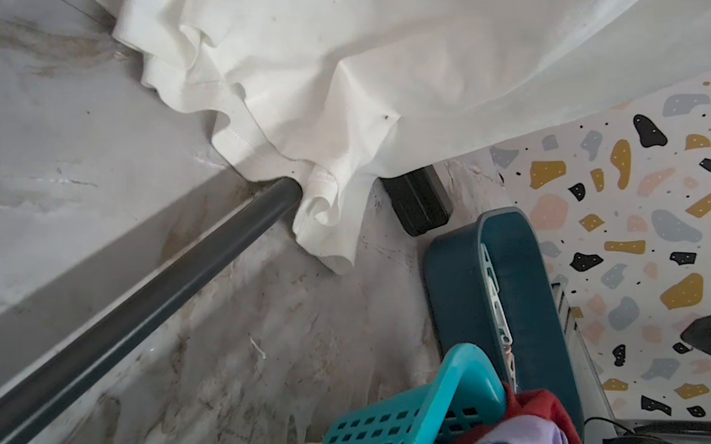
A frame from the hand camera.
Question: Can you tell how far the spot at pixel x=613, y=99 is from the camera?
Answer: roughly 25.8 centimetres

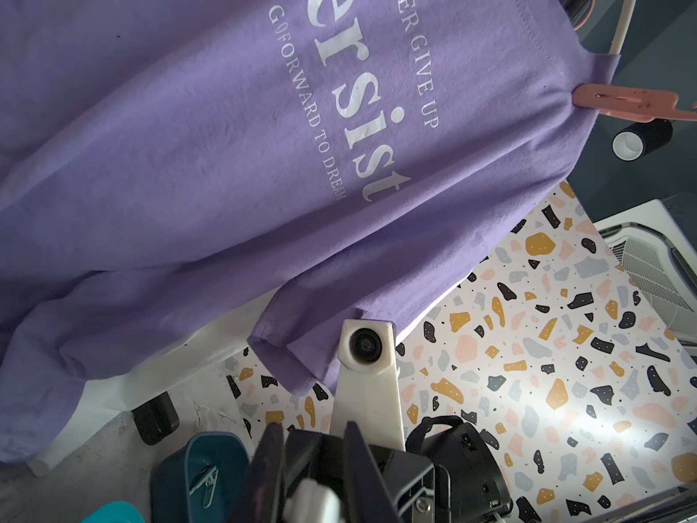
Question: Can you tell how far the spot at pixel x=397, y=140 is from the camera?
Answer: roughly 24.3 centimetres

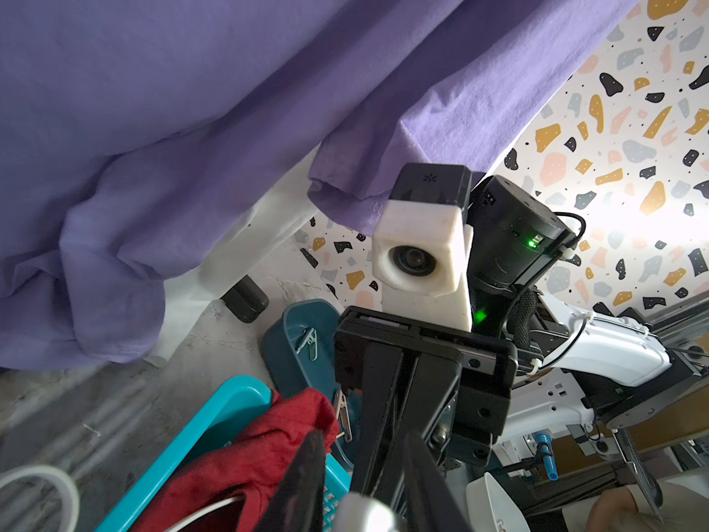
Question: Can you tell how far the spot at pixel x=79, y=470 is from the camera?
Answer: roughly 23.4 centimetres

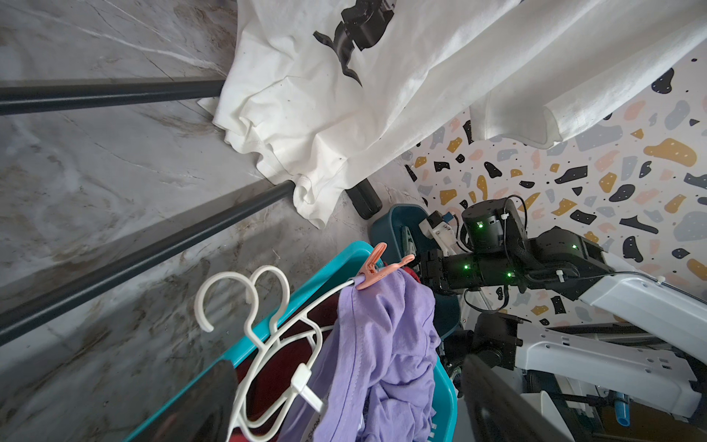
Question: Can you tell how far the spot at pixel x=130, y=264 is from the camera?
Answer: roughly 22.5 centimetres

